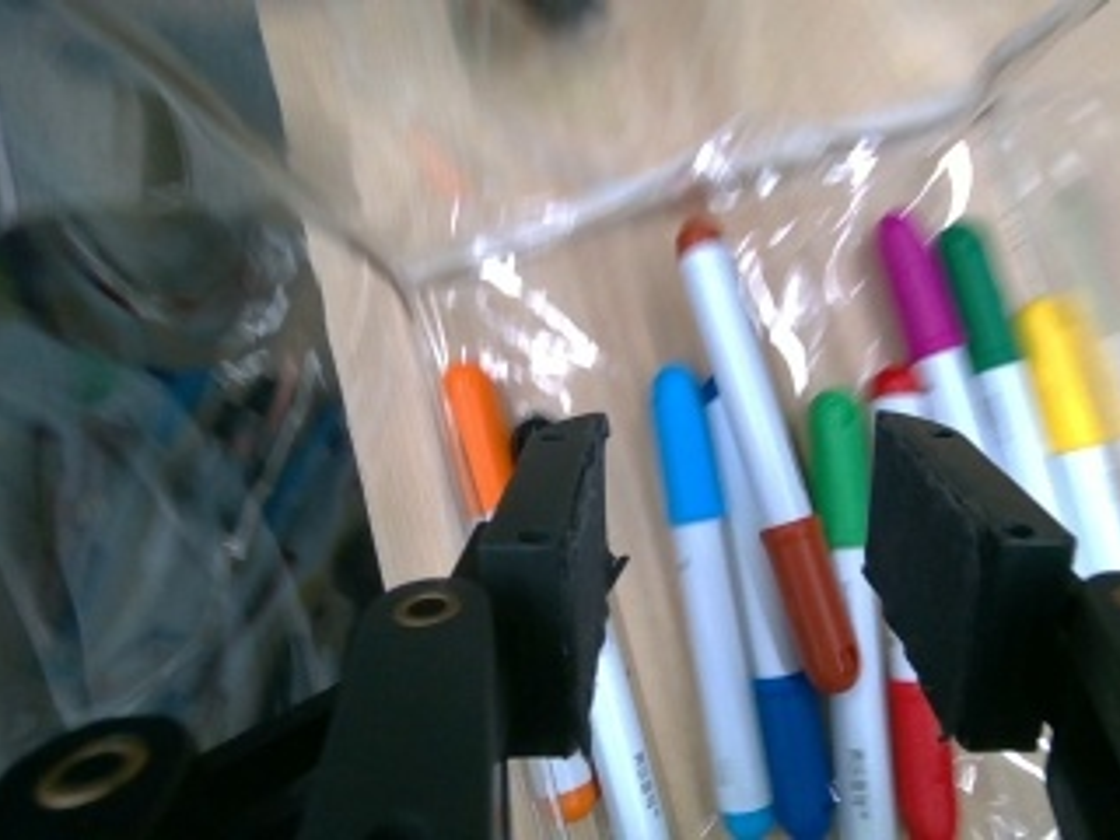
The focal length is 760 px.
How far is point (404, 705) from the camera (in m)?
0.058
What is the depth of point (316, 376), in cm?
24.3
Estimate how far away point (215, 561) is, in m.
0.265
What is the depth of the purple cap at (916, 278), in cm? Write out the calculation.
True span ≈ 4.3 cm
Endpoints: (897, 215), (938, 349)
Apparent span = sqrt((938 - 897)^2 + (349 - 215)^2) = 140 px
Depth = focal length * true span / apparent span = 760 * 4.3 / 140 = 23.3 cm
